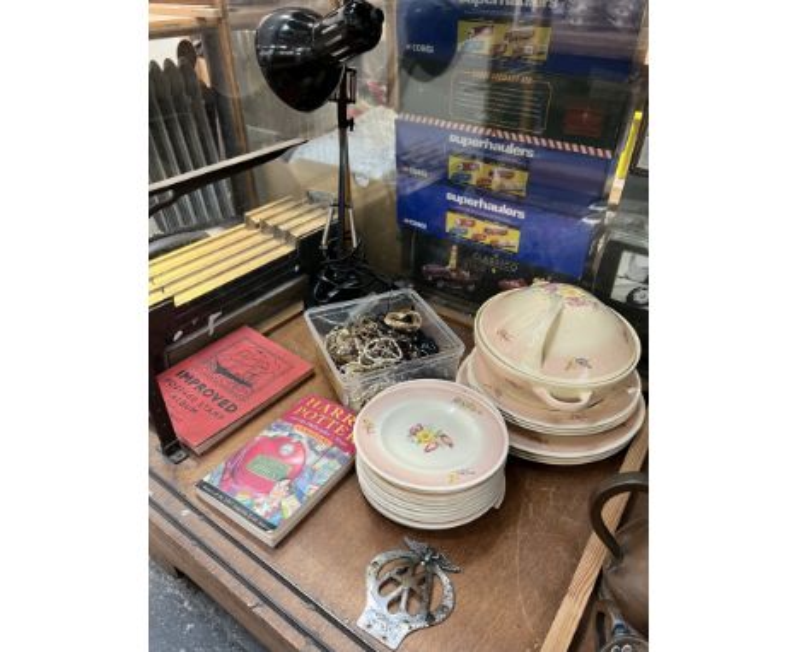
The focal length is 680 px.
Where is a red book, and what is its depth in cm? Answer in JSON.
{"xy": [227, 386], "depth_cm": 93.1}
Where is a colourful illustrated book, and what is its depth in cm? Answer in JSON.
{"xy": [284, 468], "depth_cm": 80.7}
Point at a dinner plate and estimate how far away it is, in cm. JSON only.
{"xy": [548, 415], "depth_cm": 81.6}
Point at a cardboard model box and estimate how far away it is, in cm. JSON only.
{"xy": [523, 103], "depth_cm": 92.5}
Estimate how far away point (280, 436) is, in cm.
85.2
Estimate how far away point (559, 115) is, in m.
0.903
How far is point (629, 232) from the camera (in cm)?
92.6
